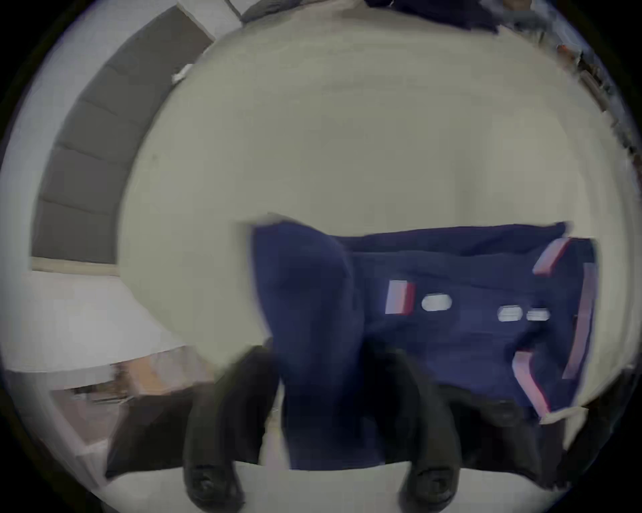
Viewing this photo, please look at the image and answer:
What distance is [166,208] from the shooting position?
0.911ft

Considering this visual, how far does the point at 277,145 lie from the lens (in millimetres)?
203

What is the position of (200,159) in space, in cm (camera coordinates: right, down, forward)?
(-19.9, -16.2, 24.7)

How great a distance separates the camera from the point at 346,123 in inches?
7.16

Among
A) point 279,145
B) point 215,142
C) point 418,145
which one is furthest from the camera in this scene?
point 215,142

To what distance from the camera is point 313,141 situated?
0.627ft

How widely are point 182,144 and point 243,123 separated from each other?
0.609 ft

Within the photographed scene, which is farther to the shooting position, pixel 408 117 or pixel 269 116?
pixel 269 116

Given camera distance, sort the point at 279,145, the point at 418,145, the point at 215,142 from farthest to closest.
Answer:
the point at 215,142
the point at 279,145
the point at 418,145

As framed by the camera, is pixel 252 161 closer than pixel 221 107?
Yes

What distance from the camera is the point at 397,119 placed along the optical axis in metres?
0.165

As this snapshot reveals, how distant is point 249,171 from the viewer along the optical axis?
0.213 m

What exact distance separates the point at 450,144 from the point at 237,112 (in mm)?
308

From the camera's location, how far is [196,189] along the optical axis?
0.799 feet

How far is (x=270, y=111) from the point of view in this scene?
0.208 meters

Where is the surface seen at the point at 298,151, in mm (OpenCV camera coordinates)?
(-26, -122, 196)

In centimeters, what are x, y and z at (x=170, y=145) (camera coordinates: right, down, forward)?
(-35.6, -26.5, 30.2)

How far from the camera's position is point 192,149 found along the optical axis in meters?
0.260

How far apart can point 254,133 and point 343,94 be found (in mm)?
128

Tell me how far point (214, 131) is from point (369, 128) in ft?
0.840

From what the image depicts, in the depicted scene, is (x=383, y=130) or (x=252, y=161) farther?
(x=252, y=161)

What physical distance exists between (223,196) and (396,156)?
0.704 feet
